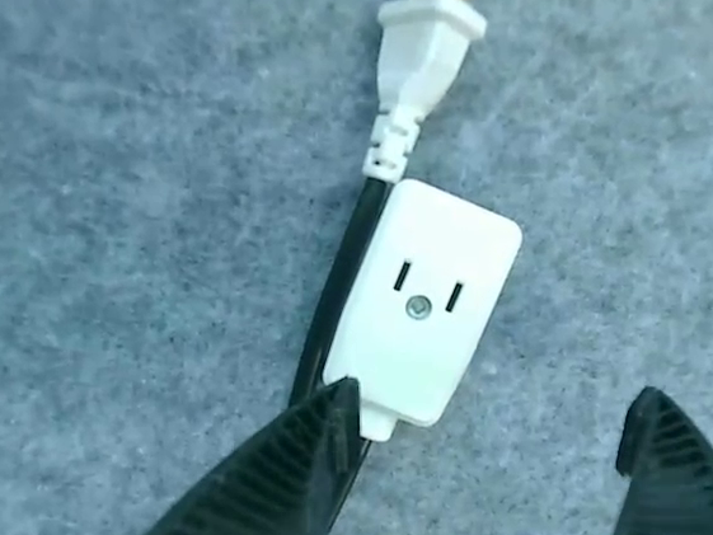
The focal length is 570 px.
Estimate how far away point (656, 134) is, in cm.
13.8
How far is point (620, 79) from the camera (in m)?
0.137
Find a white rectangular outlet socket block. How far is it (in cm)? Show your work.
Location: (441, 253)
Edges: (364, 436), (463, 200)
Size in pixels = √((463 - 364)² + (436 - 200)²) = 256 px
Actual size ≈ 5.6 cm
Distance from the camera = focal length × actual size / size in pixels = 570 × 5.6 / 256 = 12.5 cm
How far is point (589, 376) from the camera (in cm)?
14.3
